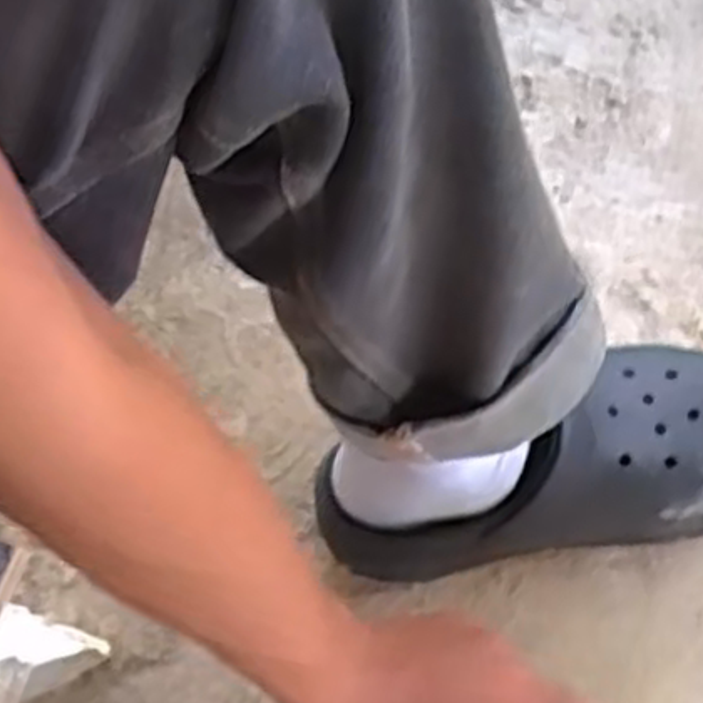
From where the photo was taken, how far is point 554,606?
0.68 m

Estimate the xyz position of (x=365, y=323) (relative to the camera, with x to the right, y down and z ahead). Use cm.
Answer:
(0.6, -1.2, 45.0)

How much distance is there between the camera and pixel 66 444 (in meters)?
0.32

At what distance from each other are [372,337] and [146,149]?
0.16 m

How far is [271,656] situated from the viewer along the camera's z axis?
440mm

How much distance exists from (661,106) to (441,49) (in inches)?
19.57

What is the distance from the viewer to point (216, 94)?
32.2 centimetres

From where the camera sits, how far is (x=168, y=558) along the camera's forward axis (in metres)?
0.37

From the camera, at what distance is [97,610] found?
722mm

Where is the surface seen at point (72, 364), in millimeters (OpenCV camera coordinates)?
(-73, 2, 317)

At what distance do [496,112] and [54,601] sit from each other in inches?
18.10

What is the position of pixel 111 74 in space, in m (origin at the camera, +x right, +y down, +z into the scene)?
(-0.065, -0.075, 0.306)

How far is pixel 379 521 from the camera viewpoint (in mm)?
645

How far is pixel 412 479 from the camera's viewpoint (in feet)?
2.07

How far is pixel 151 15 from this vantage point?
0.956ft
